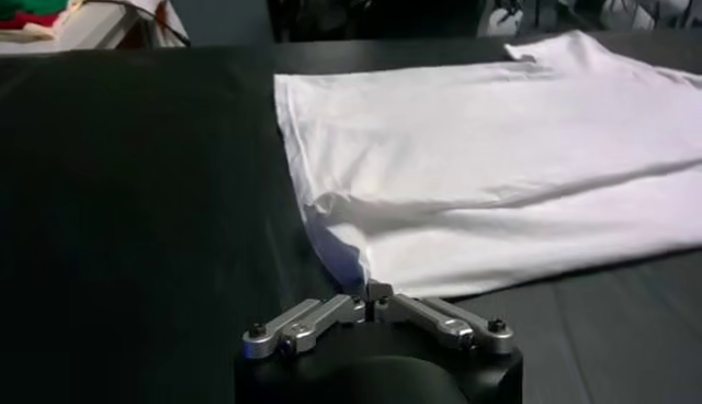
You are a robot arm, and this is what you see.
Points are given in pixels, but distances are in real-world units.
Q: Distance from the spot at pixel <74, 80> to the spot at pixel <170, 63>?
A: 11.0 cm
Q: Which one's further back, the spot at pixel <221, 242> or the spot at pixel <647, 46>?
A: the spot at pixel <647, 46>
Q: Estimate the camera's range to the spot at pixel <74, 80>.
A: 42.5 cm
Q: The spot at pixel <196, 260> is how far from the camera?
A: 25.4 cm
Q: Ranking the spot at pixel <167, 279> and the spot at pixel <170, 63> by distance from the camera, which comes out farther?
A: the spot at pixel <170, 63>
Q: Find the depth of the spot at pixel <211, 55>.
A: 47.0 cm
